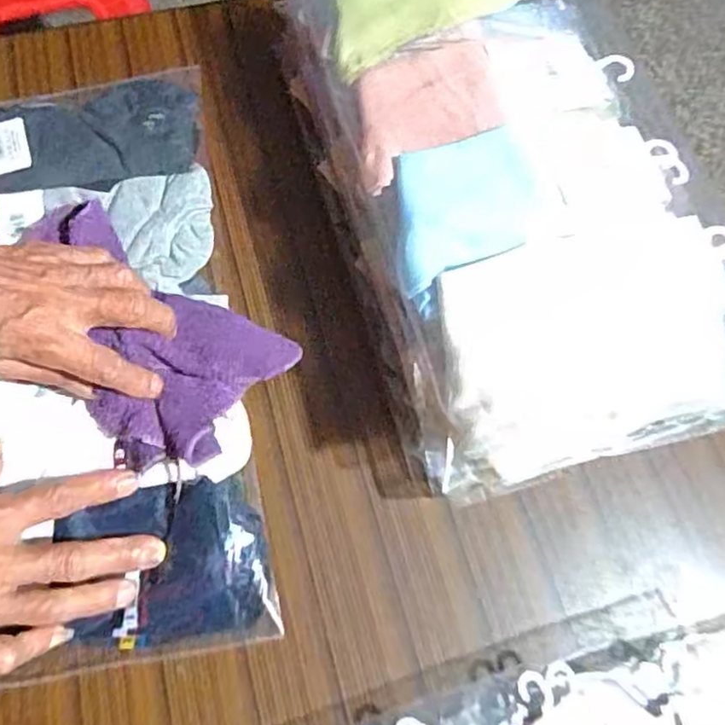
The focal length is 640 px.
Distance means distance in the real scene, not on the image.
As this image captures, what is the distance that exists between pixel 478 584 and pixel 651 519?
126 mm

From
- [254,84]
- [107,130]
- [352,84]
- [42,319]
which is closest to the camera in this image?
[42,319]

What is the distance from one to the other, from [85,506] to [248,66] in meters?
0.39

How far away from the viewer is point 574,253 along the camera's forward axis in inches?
16.03

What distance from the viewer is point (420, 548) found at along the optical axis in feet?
1.52

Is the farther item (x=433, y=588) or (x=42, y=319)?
(x=433, y=588)

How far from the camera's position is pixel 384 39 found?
441 millimetres

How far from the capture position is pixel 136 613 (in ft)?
1.35

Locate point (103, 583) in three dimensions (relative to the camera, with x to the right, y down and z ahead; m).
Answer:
(-0.159, 0.131, 0.401)

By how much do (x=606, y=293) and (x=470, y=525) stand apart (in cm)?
17.8

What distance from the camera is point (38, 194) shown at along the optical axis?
469mm

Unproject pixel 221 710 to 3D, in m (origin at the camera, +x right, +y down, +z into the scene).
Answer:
(-0.089, 0.207, 0.420)

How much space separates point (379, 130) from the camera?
1.422 feet

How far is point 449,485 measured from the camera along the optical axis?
16.67 inches

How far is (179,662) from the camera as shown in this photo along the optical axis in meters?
0.42

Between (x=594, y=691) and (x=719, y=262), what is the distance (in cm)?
27.1

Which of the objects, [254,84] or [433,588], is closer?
[433,588]

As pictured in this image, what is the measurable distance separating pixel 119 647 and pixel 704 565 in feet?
1.25

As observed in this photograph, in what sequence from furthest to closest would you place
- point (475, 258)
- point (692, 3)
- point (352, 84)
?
point (692, 3)
point (352, 84)
point (475, 258)

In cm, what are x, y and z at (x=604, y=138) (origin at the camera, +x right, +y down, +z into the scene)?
(16.6, -15.8, 44.7)

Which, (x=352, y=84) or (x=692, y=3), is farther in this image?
(x=692, y=3)

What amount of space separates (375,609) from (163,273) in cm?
27.4

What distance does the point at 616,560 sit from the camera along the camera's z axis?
18.50 inches
